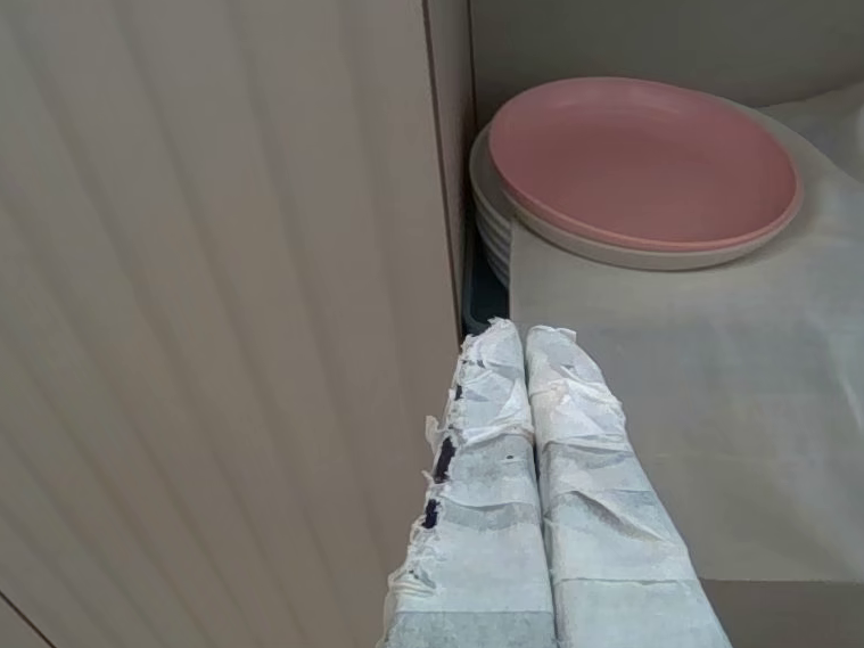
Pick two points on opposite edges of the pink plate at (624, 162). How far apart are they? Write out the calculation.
True span ≈ 19.1 cm
Edges: (489, 148), (798, 182)
Span in pixels = √((798 − 489)² + (182 − 148)²) = 311 px
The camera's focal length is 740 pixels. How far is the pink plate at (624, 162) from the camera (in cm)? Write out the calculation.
Distance from the camera = focal length × true span / span in pixels = 740 × 19.1 / 311 = 45.4 cm
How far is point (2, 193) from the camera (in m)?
0.324
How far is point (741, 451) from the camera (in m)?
0.444
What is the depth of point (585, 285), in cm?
41.8
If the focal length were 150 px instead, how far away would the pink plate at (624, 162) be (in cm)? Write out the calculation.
Distance from the camera = focal length × true span / span in pixels = 150 × 19.1 / 311 = 9.2 cm
